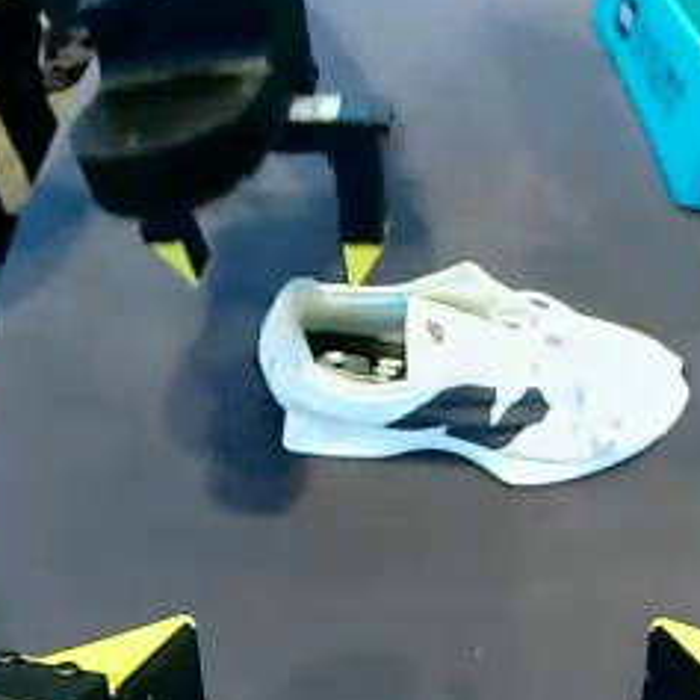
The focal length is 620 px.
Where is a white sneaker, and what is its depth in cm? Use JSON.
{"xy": [479, 370], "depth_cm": 35.3}
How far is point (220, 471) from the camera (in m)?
0.410
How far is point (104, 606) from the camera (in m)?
0.361
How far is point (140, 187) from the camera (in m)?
0.167
